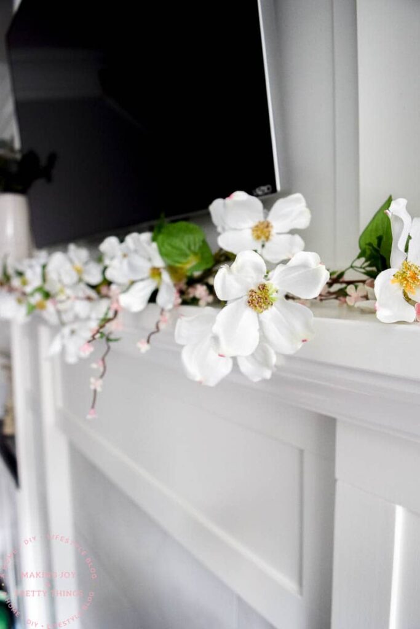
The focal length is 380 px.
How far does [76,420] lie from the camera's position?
115 centimetres

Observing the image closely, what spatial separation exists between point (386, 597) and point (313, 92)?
0.59 metres

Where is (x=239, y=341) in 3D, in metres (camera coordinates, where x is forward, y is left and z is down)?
(0.31, -0.02, 0.02)

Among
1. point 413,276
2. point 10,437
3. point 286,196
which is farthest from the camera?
point 10,437

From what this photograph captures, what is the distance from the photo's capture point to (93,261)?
812 mm

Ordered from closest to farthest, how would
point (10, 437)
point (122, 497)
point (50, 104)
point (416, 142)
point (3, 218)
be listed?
1. point (416, 142)
2. point (122, 497)
3. point (50, 104)
4. point (3, 218)
5. point (10, 437)

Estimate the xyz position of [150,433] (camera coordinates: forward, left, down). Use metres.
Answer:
(0.79, 0.12, 0.25)

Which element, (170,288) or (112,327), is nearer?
(170,288)

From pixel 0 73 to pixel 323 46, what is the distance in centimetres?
204

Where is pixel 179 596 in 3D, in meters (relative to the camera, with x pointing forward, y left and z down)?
(0.70, 0.06, 0.52)

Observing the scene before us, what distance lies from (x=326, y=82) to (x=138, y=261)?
0.35 metres

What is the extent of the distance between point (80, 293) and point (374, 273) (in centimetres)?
59

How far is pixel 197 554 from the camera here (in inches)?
25.8

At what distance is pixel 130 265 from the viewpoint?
0.54 m

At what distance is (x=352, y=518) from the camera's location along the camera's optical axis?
15.6 inches

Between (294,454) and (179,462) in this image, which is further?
(179,462)

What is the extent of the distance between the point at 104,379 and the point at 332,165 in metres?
0.72

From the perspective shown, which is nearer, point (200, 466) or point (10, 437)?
point (200, 466)

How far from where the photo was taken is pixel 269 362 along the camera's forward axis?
335 mm

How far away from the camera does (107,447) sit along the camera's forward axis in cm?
95

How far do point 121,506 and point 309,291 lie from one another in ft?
2.74

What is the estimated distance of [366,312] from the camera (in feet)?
1.20

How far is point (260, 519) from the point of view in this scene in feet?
1.79
